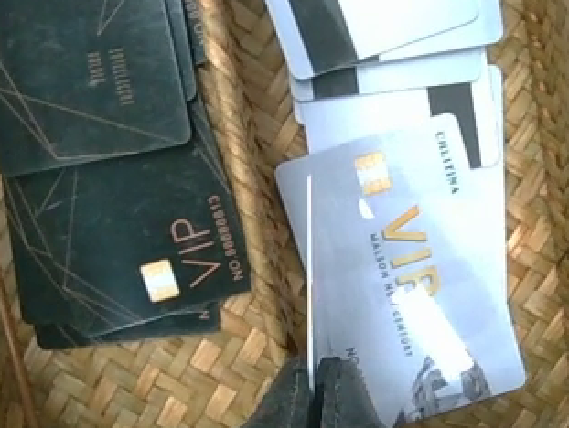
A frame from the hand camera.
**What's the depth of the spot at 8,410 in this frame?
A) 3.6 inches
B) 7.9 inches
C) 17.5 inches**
B

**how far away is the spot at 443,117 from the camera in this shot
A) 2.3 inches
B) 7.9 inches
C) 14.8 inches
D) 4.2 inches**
B

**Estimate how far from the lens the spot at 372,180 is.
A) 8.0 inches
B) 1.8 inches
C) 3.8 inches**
A

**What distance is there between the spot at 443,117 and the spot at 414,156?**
0.5 inches

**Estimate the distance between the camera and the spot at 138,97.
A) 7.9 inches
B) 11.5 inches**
A

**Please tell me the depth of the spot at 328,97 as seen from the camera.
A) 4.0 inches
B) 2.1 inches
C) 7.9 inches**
C

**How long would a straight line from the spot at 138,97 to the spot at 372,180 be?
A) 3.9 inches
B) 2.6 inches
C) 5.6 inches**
B

